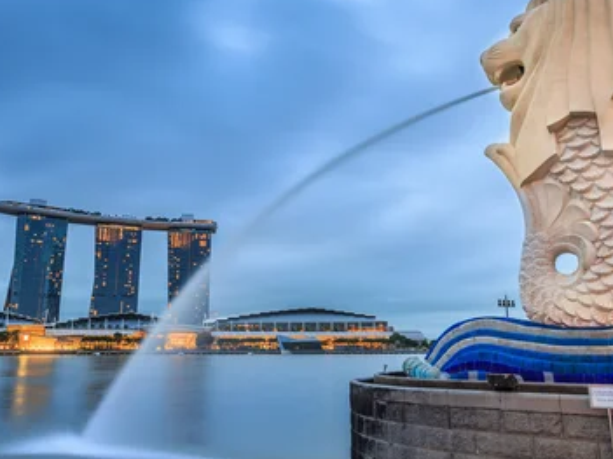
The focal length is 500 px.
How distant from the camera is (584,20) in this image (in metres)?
10.8

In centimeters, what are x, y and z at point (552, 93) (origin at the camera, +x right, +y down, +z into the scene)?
(499, -273, 1059)

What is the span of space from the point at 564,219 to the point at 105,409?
21.1 m

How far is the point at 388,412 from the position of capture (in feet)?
24.5

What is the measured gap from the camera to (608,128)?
9.87 metres

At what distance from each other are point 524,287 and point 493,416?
4.48m

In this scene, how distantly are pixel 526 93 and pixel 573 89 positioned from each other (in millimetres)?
1052

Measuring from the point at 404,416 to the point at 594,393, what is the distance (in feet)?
8.27

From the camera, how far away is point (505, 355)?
9284 mm

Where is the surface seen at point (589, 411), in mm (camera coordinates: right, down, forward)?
(3408, 2208, 6101)

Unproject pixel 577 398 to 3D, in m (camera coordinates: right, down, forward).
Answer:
(3.29, 2.08, 6.15)

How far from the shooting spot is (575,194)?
9955 mm

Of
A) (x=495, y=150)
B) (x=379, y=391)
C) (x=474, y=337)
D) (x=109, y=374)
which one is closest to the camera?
(x=379, y=391)

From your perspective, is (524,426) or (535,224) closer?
(524,426)

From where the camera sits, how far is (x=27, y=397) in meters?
27.7

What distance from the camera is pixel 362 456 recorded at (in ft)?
26.4

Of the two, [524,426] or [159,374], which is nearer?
[524,426]

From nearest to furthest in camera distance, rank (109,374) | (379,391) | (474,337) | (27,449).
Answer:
(379,391)
(474,337)
(27,449)
(109,374)

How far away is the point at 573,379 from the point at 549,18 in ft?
24.4

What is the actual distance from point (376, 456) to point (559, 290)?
479cm

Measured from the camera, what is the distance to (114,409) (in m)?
23.3

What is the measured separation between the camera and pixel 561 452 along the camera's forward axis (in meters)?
6.12

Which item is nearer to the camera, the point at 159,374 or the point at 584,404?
the point at 584,404
